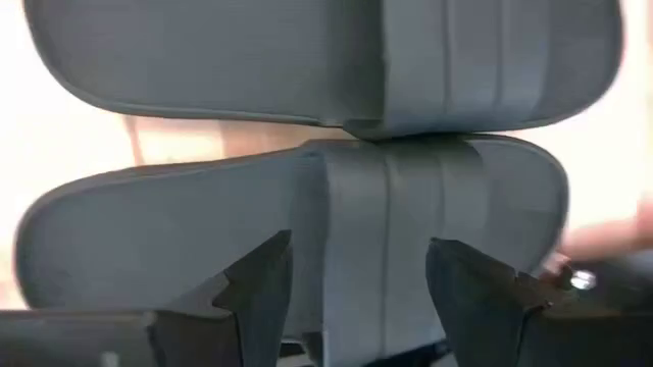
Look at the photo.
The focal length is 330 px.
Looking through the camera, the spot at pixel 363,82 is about 0.14 m away.
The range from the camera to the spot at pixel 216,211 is 0.14 m.
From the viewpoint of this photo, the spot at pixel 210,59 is 0.13 m away.
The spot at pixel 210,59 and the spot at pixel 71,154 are 0.09 m apart.
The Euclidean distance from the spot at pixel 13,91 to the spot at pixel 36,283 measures 0.09 m.
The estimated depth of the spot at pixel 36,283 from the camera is 0.14 m.
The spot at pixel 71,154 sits 0.16 m from the camera.
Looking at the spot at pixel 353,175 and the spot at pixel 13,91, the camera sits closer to the spot at pixel 353,175.
